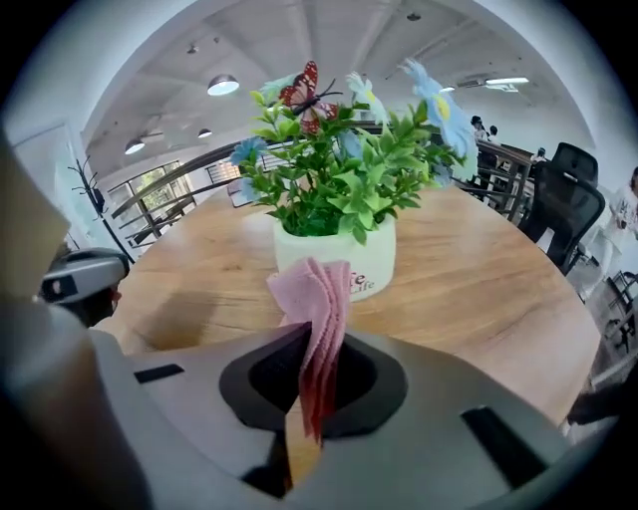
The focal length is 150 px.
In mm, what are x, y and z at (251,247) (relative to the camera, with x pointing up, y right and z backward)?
(6, -115, -238)

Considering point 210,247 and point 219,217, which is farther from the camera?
point 219,217

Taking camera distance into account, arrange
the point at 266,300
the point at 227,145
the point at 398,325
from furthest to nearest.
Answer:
the point at 227,145
the point at 266,300
the point at 398,325

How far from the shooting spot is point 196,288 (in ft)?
0.585

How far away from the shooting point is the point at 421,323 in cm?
12.0

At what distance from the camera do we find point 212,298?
0.538ft

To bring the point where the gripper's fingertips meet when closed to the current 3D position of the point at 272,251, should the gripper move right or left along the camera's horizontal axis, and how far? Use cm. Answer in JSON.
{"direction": "left", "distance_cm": 6.7}

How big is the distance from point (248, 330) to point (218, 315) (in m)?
0.047

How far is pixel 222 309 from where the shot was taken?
5.96 inches

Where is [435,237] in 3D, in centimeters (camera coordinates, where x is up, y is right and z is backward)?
(2.2, 18.6, -21.3)

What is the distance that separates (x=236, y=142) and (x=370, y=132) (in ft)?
2.630

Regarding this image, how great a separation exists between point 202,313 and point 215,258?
108mm

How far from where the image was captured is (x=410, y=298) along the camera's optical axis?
142 millimetres

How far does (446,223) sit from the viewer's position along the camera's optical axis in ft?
0.790

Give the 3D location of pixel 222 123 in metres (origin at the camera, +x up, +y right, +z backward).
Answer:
(4.534, -3.474, -3.806)

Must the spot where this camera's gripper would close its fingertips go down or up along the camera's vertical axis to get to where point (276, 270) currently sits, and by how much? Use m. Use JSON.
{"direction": "up", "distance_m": 0.028}

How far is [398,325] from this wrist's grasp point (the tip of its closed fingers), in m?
0.081

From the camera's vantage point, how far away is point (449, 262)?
6.73 inches

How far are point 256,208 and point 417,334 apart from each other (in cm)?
40.6

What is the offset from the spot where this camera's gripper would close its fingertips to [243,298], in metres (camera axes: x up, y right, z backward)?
(-0.003, -0.084, -0.056)

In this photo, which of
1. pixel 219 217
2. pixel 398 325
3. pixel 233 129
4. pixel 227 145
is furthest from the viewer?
pixel 233 129

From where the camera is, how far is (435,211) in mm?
278

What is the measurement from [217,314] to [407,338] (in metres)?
0.197

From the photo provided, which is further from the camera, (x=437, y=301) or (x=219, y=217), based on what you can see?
(x=219, y=217)

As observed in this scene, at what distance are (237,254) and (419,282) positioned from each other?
0.261 m

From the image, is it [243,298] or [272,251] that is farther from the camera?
[272,251]

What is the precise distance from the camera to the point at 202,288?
0.177m
